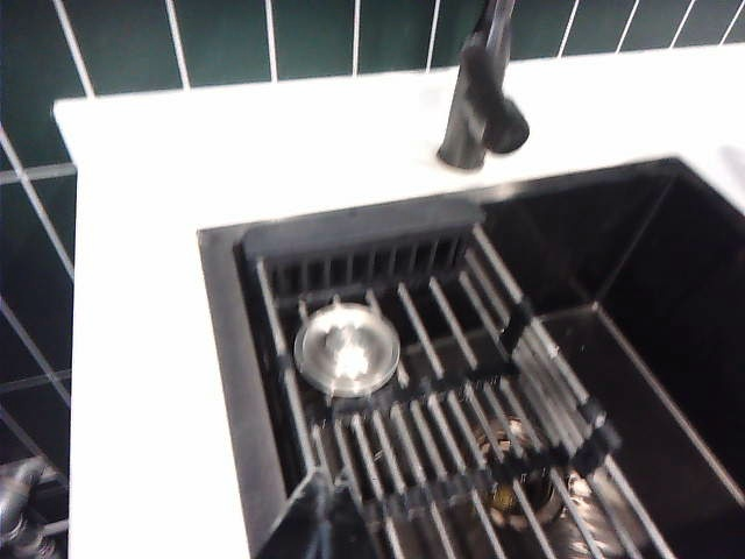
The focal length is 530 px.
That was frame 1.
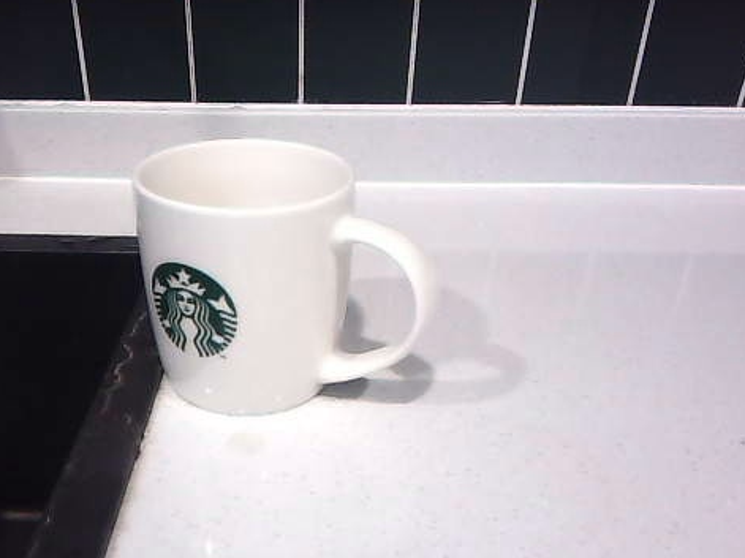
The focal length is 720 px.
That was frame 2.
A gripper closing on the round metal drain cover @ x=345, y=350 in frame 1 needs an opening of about 0.086m.
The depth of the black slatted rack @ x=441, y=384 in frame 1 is 0.431m.
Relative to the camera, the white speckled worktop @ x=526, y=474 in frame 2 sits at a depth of 0.264m.
